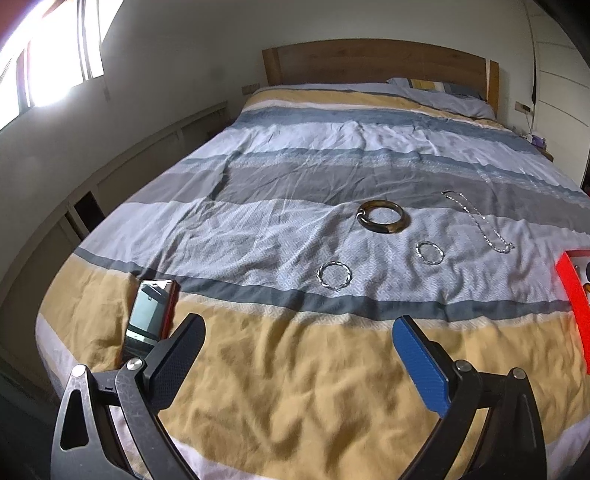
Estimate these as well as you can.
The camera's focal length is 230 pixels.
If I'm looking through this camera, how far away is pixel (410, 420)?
About 0.127m.
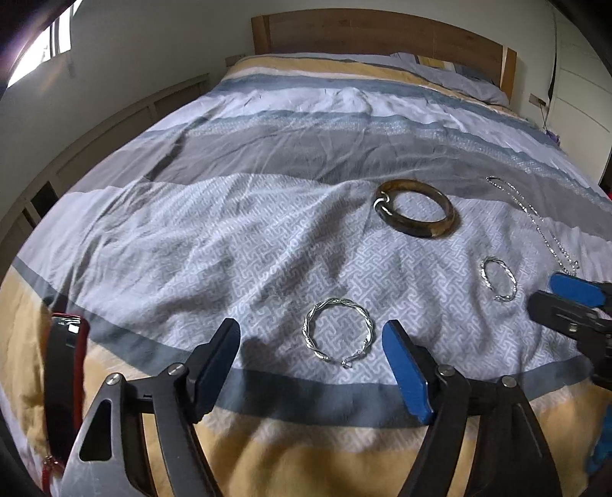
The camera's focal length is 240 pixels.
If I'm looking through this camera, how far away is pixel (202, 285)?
About 0.146m.
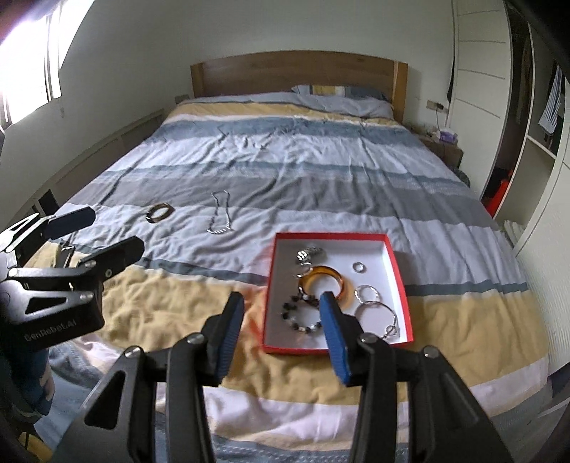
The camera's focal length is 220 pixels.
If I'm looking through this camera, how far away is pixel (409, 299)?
About 0.311m.
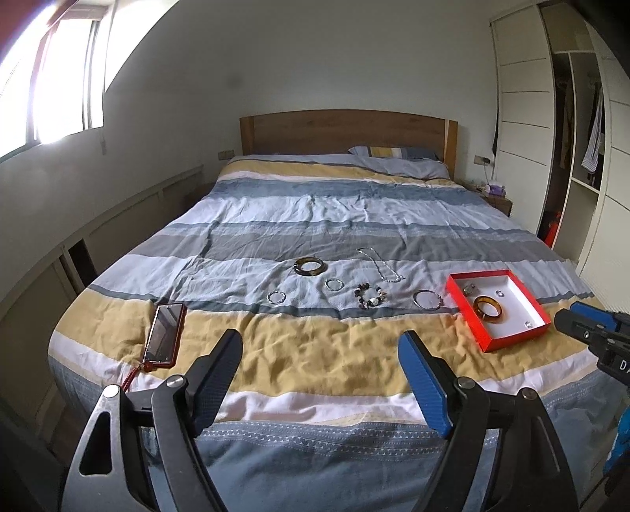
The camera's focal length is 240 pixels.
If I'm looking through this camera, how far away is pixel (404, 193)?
About 1.196m.
